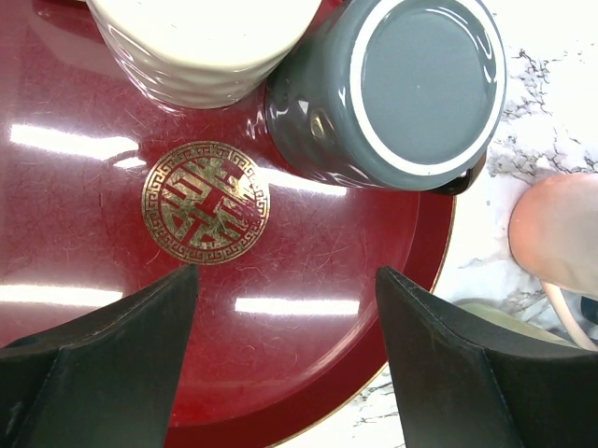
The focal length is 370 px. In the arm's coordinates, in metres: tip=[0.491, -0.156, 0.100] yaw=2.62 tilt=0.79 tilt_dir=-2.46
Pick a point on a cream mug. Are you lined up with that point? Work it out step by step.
Cream mug: pixel (193, 53)
Going straight down, the gripper lands at: (249, 242)
Offset right in the picture ≈ -0.033 m
Offset up in the picture ≈ 0.078 m
Picture right, in the arm's axes = (cos(yaw), sin(yaw)) = (cos(2.62), sin(2.62)) = (-0.867, 0.498)
Picture up, in the arm's axes = (-sin(yaw), cos(yaw)) = (-0.498, -0.867)
Move = offset right × picture right + offset up × picture up = -0.033 × (-0.867, 0.498) + 0.078 × (-0.498, -0.867) = (-0.010, -0.084) m
New position = tip + move = (0.491, -0.156) + (-0.010, -0.084) = (0.481, -0.240) m
Distance to move = √((-0.010)² + (-0.084)²) = 0.085 m
Lined up (within 0.02 m)? 0.085 ≥ 0.02, so no
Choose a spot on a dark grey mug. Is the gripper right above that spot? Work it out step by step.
Dark grey mug: pixel (387, 100)
Going straight down, the gripper lands at: (249, 242)
Offset right in the picture ≈ 0.035 m
Offset up in the picture ≈ 0.067 m
Picture right, in the arm's axes = (cos(yaw), sin(yaw)) = (cos(2.62), sin(2.62)) = (-0.867, 0.498)
Picture up, in the arm's axes = (-sin(yaw), cos(yaw)) = (-0.498, -0.867)
Move = offset right × picture right + offset up × picture up = 0.035 × (-0.867, 0.498) + 0.067 × (-0.498, -0.867) = (-0.064, -0.041) m
New position = tip + move = (0.491, -0.156) + (-0.064, -0.041) = (0.427, -0.197) m
Distance to move = √((-0.064)² + (-0.041)²) = 0.076 m
Lined up (within 0.02 m)? 0.076 ≥ 0.02, so no
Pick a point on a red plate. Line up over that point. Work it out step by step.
Red plate: pixel (285, 344)
Going straight down, the gripper lands at: (249, 242)
Offset right in the picture ≈ 0.023 m
Offset up in the picture ≈ -0.070 m
Picture right, in the arm's axes = (cos(yaw), sin(yaw)) = (cos(2.62), sin(2.62)) = (-0.867, 0.498)
Picture up, in the arm's axes = (-sin(yaw), cos(yaw)) = (-0.498, -0.867)
Move = offset right × picture right + offset up × picture up = 0.023 × (-0.867, 0.498) + (-0.070) × (-0.498, -0.867) = (0.015, 0.072) m
New position = tip + move = (0.491, -0.156) + (0.015, 0.072) = (0.506, -0.084) m
Distance to move = √(0.015² + 0.072²) = 0.074 m
Lined up already (within 0.02 m)? 0.074 ≥ 0.02, so no
